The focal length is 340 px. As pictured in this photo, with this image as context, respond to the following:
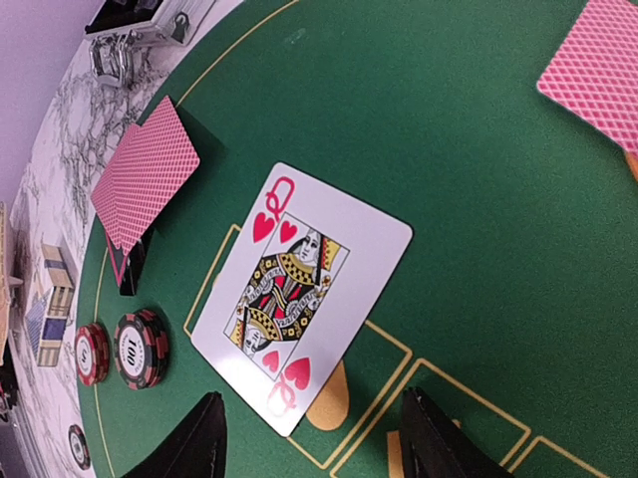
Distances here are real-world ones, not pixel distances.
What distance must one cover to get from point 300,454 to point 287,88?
0.488 feet

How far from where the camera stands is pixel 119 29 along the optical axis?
0.206m

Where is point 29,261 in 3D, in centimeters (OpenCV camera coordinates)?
(-34.0, 3.0, 31.8)

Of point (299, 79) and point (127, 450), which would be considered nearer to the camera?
point (299, 79)

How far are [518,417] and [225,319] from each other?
0.371ft

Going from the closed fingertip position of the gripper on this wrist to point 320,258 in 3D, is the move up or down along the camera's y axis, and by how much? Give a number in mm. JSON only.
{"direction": "up", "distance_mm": 44}

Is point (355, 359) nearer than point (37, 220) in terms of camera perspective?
Yes

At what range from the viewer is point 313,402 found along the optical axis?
0.110 metres

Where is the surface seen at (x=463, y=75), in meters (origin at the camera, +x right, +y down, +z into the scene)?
(0.053, -0.056, 0.102)

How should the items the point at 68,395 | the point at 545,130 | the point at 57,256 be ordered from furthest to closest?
the point at 57,256 > the point at 68,395 > the point at 545,130

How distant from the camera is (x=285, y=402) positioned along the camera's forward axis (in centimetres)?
11.5

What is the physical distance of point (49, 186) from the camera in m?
0.312

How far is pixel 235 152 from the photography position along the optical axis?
15.0 cm

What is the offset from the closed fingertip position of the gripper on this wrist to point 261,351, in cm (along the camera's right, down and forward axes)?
(-2.0, -0.9, 3.1)

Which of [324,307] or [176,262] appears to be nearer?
[324,307]

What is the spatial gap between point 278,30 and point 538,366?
179mm

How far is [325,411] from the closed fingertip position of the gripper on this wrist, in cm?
1.7

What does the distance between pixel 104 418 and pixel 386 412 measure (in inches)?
7.62

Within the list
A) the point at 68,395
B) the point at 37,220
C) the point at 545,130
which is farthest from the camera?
the point at 37,220

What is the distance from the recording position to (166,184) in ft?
0.500

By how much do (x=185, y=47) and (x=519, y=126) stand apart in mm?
211

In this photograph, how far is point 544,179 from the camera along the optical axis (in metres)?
0.085

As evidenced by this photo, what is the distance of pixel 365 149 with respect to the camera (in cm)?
11.7

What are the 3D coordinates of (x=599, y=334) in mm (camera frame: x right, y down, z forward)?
(81, 27, 70)

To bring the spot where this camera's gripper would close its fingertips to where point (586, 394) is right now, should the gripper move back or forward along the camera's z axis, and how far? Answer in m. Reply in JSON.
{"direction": "back", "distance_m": 0.026}

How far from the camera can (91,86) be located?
29.9 cm

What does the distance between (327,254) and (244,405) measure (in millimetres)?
70
